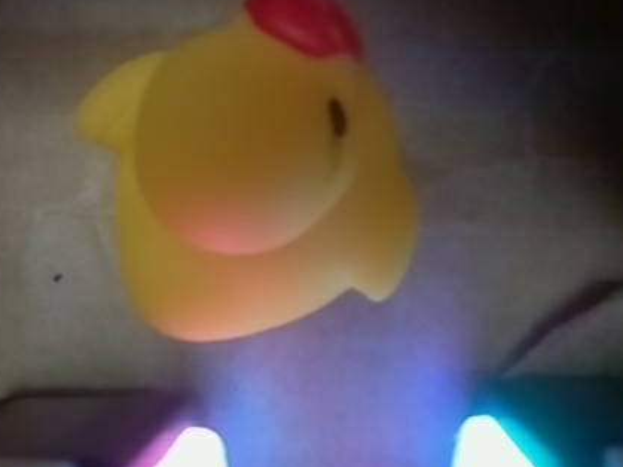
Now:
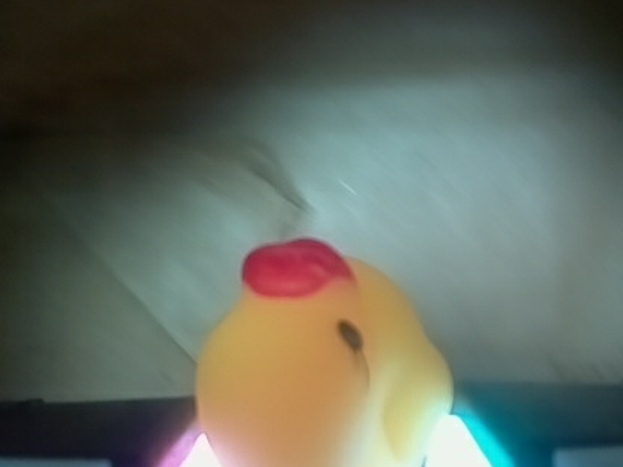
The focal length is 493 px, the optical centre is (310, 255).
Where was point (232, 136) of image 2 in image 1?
out of view
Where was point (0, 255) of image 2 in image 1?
out of view
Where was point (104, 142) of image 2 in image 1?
out of view
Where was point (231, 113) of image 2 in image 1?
out of view
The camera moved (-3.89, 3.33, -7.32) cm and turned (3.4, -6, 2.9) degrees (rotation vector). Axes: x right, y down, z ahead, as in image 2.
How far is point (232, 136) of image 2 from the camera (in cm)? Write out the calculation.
Match in image 1: out of view, so can't triangulate
Estimated depth ≈ 13.8 cm
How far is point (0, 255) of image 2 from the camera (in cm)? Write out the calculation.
Match in image 1: out of view, so can't triangulate
Estimated depth ≈ 14.4 cm
